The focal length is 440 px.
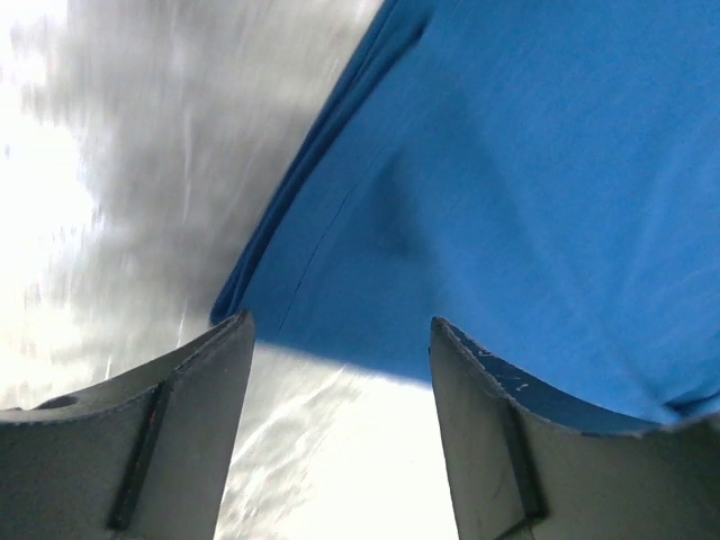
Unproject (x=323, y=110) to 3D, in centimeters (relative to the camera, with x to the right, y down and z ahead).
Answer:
(-1.2, -5.4, 14.5)

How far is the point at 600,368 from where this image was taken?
0.999 feet

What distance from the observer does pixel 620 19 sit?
0.170m

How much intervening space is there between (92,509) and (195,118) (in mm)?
106

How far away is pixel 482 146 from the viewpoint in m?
0.176

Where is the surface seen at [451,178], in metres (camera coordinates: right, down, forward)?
(0.038, -0.038, 0.177)

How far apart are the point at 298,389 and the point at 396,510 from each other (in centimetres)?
15.1

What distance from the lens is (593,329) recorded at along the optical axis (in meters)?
0.278

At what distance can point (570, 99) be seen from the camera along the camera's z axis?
18.1 centimetres

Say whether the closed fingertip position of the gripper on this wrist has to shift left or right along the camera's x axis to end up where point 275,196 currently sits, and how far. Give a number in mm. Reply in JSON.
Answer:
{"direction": "left", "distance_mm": 23}

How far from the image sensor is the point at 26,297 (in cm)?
13.7

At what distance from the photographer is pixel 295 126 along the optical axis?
144 millimetres

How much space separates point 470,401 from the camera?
0.096 metres

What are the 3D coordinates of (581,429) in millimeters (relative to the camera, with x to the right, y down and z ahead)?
(30, 21, 59)

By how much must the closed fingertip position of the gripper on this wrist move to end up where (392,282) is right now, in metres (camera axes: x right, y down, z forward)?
(0.021, -0.013, 0.043)

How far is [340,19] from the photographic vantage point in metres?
0.133

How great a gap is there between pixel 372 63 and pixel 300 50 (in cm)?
2.4

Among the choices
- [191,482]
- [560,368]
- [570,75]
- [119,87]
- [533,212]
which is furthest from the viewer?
[560,368]

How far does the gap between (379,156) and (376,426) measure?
0.150 meters

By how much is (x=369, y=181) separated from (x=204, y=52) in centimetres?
6.9

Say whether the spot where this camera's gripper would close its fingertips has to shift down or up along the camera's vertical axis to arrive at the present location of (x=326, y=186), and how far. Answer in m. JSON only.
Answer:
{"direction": "up", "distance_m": 0.049}

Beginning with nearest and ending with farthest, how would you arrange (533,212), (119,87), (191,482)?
(191,482)
(119,87)
(533,212)

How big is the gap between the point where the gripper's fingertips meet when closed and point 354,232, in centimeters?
4.1

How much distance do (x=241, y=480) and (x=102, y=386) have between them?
0.157 m

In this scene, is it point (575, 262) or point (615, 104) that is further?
point (575, 262)

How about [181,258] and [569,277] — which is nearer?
[181,258]

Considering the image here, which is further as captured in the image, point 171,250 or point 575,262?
point 575,262
